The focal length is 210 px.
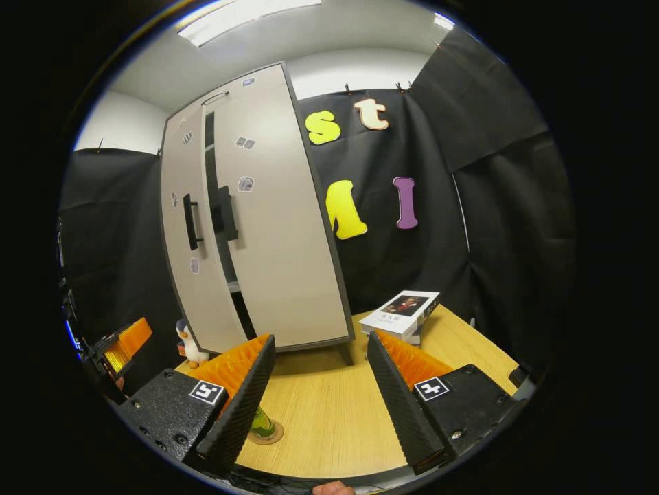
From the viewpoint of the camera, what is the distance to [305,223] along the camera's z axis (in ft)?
1.462

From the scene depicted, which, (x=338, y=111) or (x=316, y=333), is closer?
(x=316, y=333)

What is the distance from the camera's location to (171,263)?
18.58 inches

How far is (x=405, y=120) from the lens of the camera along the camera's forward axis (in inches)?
36.98

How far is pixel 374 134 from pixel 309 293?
101.3cm

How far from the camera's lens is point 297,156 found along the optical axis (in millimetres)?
435

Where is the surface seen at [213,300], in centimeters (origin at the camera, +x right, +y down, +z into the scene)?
(-28.2, 14.1, 43.2)

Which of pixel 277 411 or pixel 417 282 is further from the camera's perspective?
pixel 417 282

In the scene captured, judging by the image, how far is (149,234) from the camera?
705mm

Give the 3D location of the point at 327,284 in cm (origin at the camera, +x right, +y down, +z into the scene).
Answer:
(-0.3, 9.3, 45.5)

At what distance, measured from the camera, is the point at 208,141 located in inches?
16.34

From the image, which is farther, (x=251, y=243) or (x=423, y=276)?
(x=423, y=276)

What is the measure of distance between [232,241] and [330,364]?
1.533 ft

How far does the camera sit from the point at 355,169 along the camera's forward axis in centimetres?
98.0

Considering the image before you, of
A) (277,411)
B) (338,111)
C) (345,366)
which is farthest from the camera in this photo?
(338,111)

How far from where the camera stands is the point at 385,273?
1036 mm

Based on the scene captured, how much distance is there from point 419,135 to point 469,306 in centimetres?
122.4

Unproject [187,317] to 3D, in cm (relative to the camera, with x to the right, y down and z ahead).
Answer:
(-42.5, 23.2, 47.7)

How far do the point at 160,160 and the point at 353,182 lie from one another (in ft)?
2.858

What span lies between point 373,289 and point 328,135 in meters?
0.961

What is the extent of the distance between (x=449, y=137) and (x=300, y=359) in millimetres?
1373

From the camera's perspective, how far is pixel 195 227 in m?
0.423

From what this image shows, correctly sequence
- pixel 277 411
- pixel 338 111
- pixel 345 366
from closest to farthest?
pixel 277 411
pixel 345 366
pixel 338 111
